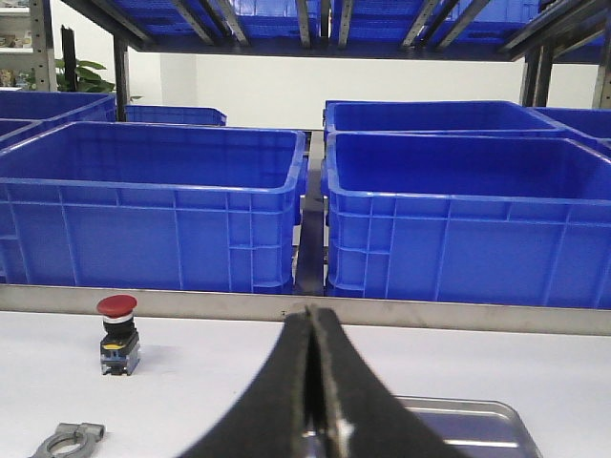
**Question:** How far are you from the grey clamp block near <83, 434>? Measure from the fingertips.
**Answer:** Around 35.8 cm

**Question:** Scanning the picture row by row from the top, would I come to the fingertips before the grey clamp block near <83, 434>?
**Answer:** Yes

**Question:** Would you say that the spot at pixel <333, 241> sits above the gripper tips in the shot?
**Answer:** Yes

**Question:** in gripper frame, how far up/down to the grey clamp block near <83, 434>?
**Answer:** Down by 23.1 cm

